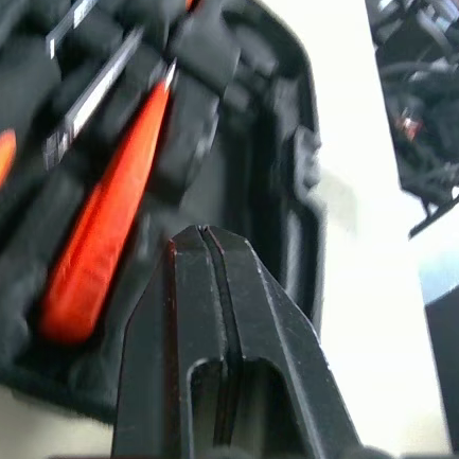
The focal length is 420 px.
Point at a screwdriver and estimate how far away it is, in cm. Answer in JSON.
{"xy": [80, 281], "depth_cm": 10.2}
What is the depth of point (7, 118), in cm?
11.3
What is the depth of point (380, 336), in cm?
19.5
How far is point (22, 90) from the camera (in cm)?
12.1
